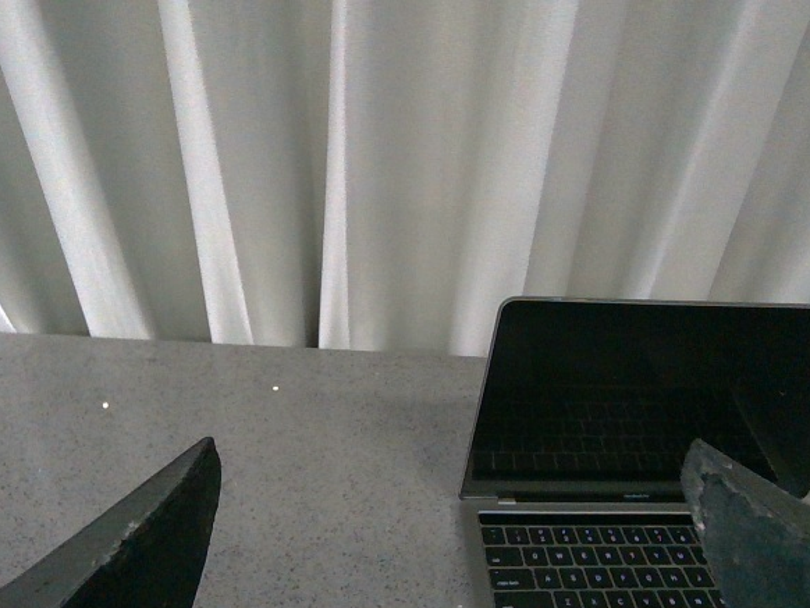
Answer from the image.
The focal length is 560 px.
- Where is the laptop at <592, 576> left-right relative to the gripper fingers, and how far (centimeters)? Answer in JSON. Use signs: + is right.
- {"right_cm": 13.7}
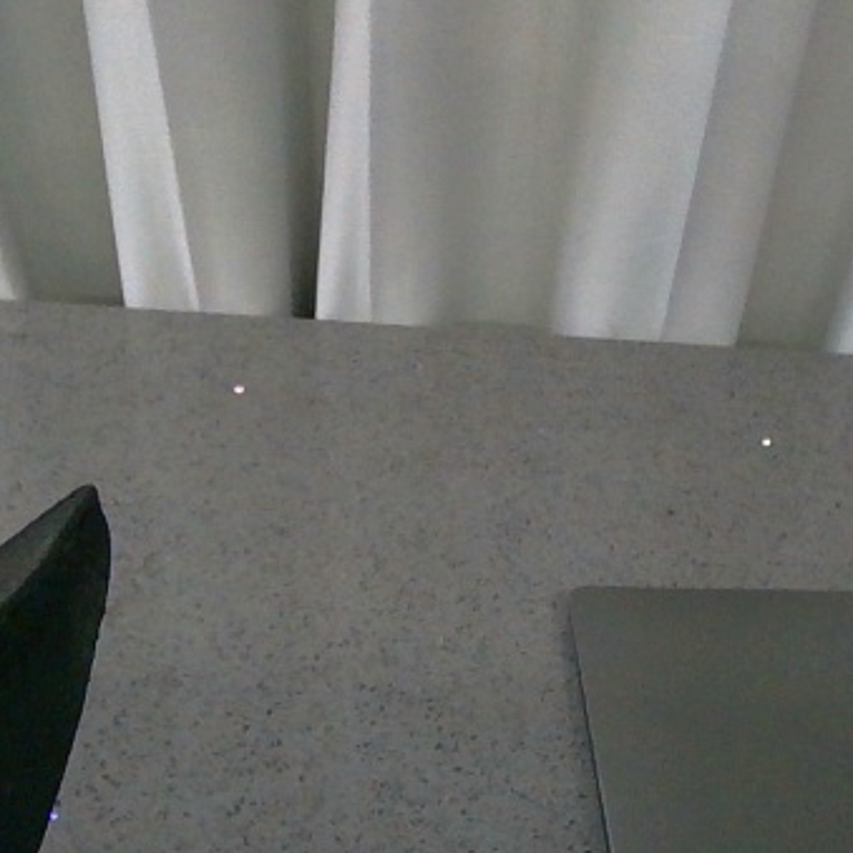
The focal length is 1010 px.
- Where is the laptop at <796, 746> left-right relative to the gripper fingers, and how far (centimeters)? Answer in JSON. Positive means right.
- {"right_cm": 14.2}
